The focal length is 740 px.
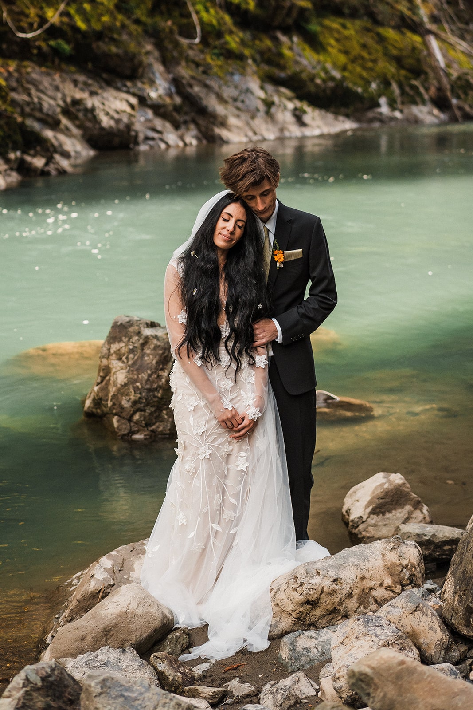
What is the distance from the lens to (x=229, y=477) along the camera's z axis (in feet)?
12.2

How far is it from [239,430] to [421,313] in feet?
20.9

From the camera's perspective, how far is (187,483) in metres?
3.71

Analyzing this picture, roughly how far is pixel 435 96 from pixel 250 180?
39537mm

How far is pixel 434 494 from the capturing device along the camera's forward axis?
5.07 metres

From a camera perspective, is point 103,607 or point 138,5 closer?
point 103,607

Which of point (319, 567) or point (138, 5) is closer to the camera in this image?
point (319, 567)

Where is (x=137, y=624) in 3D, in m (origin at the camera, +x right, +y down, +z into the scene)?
(-0.43, 1.18, 3.27)

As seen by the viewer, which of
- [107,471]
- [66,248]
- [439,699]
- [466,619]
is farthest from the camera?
[66,248]

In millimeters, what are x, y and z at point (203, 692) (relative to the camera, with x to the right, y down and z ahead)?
(-127, 1288, 2850)

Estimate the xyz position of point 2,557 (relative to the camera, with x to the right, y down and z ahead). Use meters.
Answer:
(-1.44, 1.25, 4.60)

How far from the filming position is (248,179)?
3277 mm

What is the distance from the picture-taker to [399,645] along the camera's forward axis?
269 cm

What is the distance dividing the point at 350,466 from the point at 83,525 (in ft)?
6.52

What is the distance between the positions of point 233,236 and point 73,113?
2319 cm

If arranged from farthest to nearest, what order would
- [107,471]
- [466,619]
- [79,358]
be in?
[79,358]
[107,471]
[466,619]

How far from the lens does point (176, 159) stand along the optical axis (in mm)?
23719

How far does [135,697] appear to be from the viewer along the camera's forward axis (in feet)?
7.57

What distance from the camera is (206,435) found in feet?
12.0

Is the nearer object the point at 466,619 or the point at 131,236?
the point at 466,619

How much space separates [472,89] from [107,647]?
4165 centimetres

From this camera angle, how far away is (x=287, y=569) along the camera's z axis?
11.7 ft

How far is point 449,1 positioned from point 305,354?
165 feet
